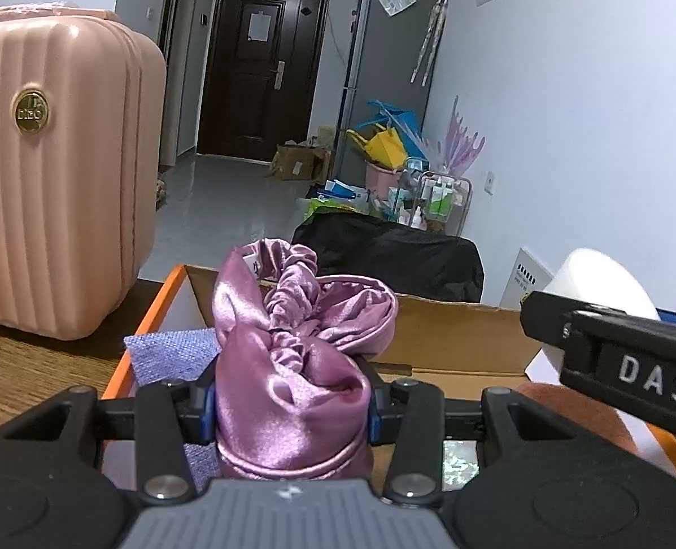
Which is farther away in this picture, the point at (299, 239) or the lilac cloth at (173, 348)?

point at (299, 239)

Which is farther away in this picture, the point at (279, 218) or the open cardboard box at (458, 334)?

point at (279, 218)

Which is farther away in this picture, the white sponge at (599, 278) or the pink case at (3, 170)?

pink case

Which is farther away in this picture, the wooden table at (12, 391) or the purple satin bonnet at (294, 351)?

wooden table

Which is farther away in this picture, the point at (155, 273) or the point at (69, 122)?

point at (155, 273)

